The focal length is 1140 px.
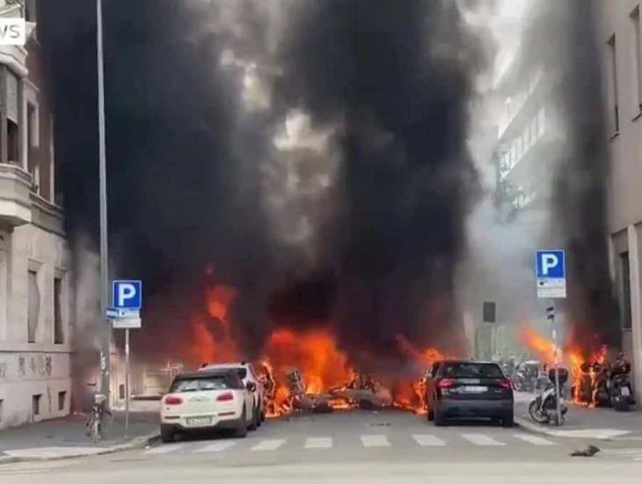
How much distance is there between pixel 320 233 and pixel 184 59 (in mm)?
6830

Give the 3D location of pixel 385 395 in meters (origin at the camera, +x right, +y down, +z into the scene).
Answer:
(1.95, 4.62, 34.22)

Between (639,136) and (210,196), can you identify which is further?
(210,196)

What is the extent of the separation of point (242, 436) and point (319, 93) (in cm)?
1621

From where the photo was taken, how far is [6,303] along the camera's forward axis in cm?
2622

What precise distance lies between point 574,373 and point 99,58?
16040 millimetres

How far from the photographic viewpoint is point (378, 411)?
30203mm

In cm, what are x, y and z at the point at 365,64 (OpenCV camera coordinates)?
(142, -568, 3644)

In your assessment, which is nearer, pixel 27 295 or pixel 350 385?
pixel 27 295

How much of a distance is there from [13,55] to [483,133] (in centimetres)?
1649

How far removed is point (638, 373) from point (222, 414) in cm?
1113

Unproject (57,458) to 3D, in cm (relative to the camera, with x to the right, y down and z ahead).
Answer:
(-436, 358, 1883)

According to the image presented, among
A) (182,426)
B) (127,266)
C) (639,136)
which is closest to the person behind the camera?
(182,426)

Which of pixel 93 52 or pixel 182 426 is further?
pixel 93 52

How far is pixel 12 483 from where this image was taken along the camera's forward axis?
13906 millimetres

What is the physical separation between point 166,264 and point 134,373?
332 centimetres

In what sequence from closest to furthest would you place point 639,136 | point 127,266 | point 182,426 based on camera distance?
point 182,426 < point 639,136 < point 127,266

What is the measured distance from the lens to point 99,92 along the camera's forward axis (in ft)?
81.6

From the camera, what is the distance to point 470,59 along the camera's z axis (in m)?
35.9

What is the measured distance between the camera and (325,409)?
30531mm

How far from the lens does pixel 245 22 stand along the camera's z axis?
35.8 meters

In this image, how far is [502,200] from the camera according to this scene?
38.9m

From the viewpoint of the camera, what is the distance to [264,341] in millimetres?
34906
